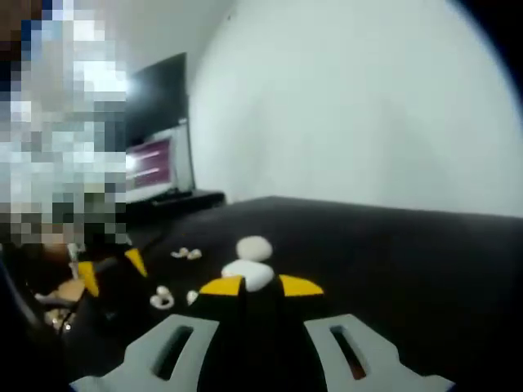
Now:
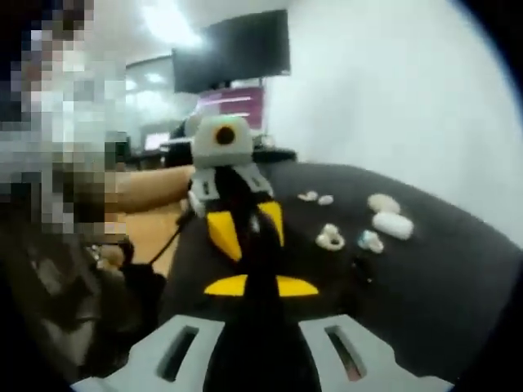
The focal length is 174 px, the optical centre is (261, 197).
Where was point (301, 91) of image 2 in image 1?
[219, 130]
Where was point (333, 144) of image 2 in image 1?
[251, 179]
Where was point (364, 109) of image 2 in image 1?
[272, 136]
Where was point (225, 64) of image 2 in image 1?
[135, 121]
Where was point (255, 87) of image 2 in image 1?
[163, 140]
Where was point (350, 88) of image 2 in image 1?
[258, 119]
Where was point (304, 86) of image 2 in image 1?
[220, 125]
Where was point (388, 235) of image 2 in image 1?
hidden
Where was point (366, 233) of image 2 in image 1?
[189, 294]
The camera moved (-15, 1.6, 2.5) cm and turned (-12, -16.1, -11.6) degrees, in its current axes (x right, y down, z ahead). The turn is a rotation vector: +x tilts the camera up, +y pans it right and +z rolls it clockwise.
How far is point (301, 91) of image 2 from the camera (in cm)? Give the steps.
Same point in image 1: (219, 130)
Lens distortion: too large to triangulate
Depth by eye ≈ 106.1 cm
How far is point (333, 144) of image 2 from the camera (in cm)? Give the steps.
Same point in image 1: (251, 179)
Lens distortion: too large to triangulate
Depth by eye ≈ 87.1 cm
